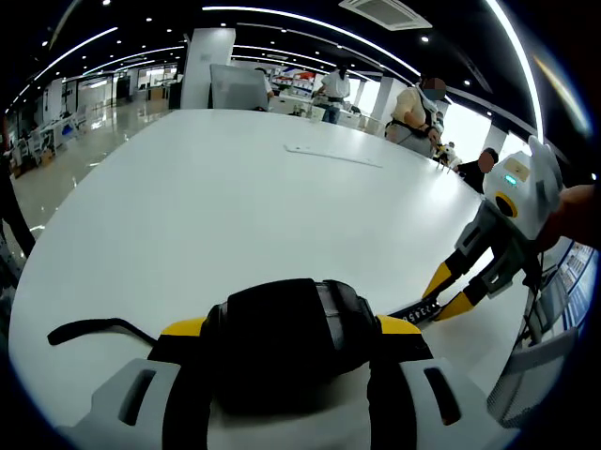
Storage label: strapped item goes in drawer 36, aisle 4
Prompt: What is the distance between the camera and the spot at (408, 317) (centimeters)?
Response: 15.6

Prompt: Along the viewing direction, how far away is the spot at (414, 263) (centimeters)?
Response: 24.4

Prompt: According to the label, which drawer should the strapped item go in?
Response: Drawer 36

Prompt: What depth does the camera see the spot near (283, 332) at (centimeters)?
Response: 6.9

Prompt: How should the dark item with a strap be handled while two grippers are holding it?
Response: Move both grippers slowly together so the strap isn't yanked.

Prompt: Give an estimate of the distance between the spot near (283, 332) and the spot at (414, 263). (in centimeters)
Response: 24.5

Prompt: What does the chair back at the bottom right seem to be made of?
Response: Mesh

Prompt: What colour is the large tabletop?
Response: White

